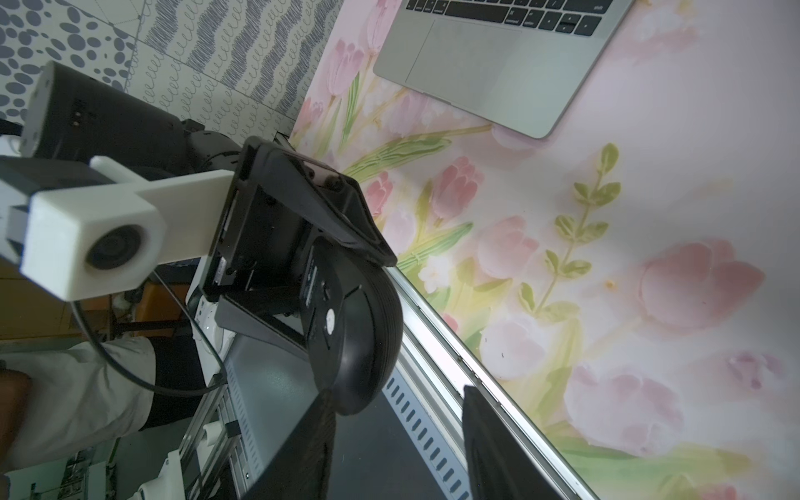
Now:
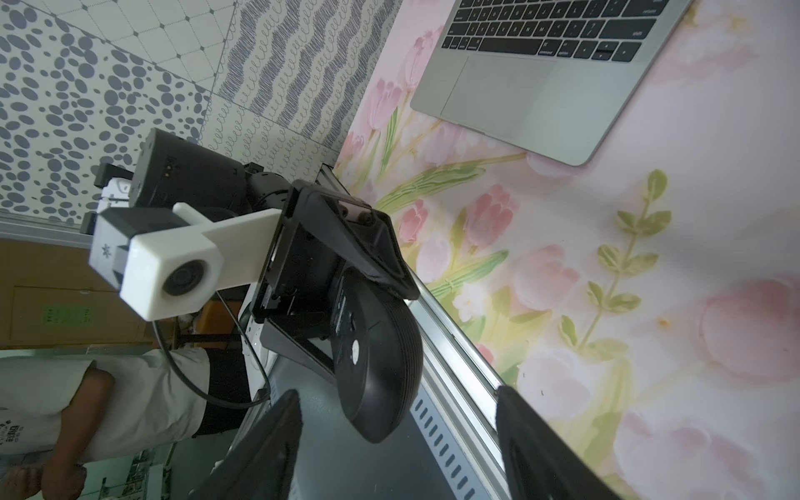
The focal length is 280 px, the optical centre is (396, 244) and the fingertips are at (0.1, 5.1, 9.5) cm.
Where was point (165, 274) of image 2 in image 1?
[88, 242]
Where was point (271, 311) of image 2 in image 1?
[226, 288]
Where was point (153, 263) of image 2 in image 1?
[69, 228]
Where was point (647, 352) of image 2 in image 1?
[595, 312]
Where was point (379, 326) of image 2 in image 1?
[356, 294]
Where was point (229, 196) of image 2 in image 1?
[164, 155]
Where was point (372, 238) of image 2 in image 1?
[341, 204]
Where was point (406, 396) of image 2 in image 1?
[386, 365]
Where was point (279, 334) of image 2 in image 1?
[239, 311]
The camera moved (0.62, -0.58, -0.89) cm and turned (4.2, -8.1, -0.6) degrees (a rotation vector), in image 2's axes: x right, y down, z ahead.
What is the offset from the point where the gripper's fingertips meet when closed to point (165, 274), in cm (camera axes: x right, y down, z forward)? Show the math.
In image 1: (88, 242)
Lens distortion: small, but non-square pixels can throw off triangulation
Depth ≈ 11.9 cm
Right of the camera = (x − centre x) × depth ÷ focal length = (165 − 396) × 11.9 ÷ 280 = -9.8 cm
Down from the camera = (y − centre y) × depth ÷ focal length = (274 − 244) × 11.9 ÷ 280 = 1.3 cm
From the fingertips = (right, down, depth) − fingertips = (-9.8, 1.3, 11.9) − (0.1, 5.1, 9.5) = (-9.9, -3.8, 2.4) cm
Between the fingers? no
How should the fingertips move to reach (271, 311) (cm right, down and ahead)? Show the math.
In image 1: (226, 288)
Lens distortion: small
Corrected for the turn = (226, 288) rotated by (-4.2, 8.1, 0.6) degrees = (274, 304)
Shift in y = 304 − 311 = -7 px, too small to triangulate
Depth ≈ 20.4 cm
Right of the camera ≈ -9.1 cm
Down from the camera ≈ 4.6 cm
From the fingertips = (right, down, depth) − fingertips = (-9.1, 4.6, 20.4) − (0.1, 5.1, 9.5) = (-9.2, -0.5, 10.9) cm
Between the fingers? no
